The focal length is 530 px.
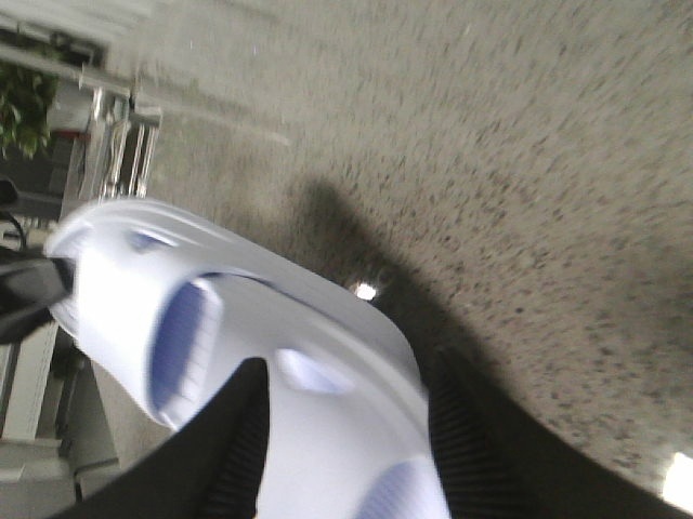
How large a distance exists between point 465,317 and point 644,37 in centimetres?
12.7

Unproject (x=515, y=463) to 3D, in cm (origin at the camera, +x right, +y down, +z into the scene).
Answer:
(2.2, 2.9, 7.1)

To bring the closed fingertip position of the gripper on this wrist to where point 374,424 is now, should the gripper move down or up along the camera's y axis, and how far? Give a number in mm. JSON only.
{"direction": "down", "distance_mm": 29}

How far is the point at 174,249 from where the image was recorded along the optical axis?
23.9cm

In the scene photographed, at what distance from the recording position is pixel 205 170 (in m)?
0.581

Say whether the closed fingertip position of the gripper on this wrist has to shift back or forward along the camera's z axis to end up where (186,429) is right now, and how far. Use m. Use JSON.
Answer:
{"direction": "back", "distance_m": 0.033}

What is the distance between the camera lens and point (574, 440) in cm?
18.6

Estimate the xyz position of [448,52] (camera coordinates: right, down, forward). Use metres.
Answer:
(0.050, -0.101, 0.274)

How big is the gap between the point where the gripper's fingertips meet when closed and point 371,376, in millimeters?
79

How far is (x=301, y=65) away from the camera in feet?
1.372

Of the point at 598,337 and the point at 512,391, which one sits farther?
the point at 512,391

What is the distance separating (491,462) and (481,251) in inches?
6.54

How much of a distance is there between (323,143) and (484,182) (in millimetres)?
158

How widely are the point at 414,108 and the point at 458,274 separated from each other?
0.331 ft

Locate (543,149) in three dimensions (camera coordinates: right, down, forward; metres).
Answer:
(0.078, -0.040, 0.216)

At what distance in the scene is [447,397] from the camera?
0.322 ft

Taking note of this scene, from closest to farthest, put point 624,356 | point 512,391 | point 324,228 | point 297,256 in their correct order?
point 624,356 → point 512,391 → point 324,228 → point 297,256

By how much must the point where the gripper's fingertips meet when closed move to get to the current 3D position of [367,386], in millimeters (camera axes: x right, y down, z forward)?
(5, 18, 74)

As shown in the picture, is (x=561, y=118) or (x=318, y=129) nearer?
(x=561, y=118)

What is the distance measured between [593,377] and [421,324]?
0.089 metres

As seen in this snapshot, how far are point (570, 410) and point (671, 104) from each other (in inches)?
4.31

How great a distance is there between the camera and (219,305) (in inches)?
8.42

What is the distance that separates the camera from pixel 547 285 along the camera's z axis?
0.204 metres

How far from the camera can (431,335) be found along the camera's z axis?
0.251 meters

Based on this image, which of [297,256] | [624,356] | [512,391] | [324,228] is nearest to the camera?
[624,356]

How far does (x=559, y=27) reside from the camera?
0.219 m
